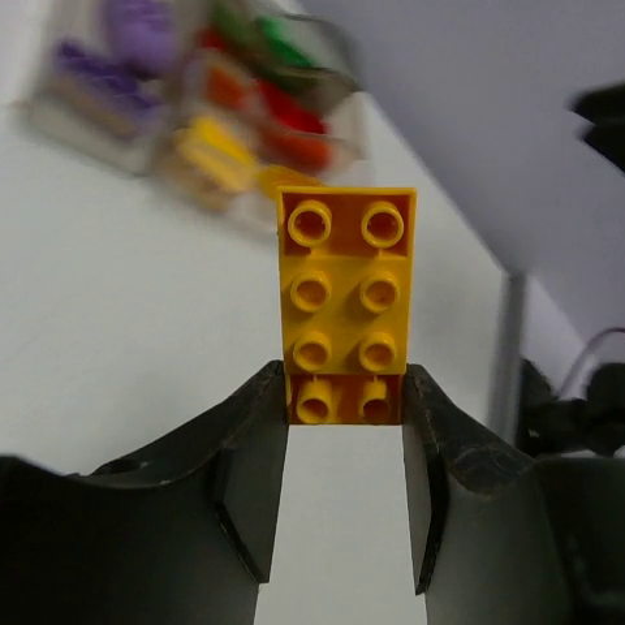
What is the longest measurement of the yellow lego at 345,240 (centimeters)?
6.2 centimetres
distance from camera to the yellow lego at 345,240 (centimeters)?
12.6 centimetres
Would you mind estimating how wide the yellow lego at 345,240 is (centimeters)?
3.2 centimetres
